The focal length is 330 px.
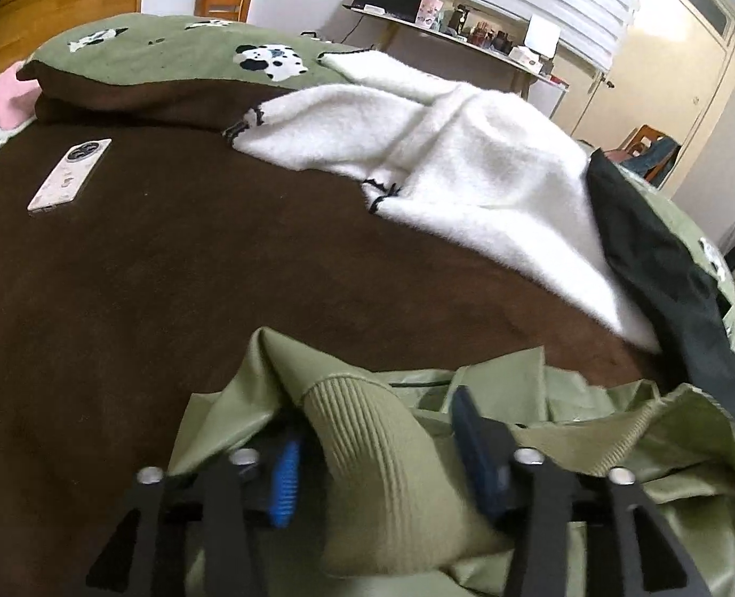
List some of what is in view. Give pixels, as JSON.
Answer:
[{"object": "green jacket", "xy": [486, 589]}, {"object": "desk", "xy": [452, 37]}]

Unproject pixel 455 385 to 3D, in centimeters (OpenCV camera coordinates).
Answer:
(5.3, 5.3, 19.1)

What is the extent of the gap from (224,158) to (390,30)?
4.695 ft

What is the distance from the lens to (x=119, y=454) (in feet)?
0.416

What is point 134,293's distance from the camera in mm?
196

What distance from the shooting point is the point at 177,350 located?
0.593 ft

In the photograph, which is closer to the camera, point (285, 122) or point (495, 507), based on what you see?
point (495, 507)

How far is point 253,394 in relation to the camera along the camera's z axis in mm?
107

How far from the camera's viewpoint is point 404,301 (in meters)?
0.258

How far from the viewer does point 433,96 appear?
0.347 m

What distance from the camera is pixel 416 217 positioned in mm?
327

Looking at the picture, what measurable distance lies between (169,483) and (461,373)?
174 mm

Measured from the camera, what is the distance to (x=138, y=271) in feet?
0.688

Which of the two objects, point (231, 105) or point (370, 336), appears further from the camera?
point (231, 105)

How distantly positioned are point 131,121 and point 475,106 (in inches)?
19.86

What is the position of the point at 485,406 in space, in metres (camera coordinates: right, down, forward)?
(0.070, 0.064, 0.180)

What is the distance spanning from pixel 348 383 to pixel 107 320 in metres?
0.195

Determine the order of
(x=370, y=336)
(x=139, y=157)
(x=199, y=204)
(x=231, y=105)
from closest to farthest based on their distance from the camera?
(x=370, y=336), (x=199, y=204), (x=139, y=157), (x=231, y=105)
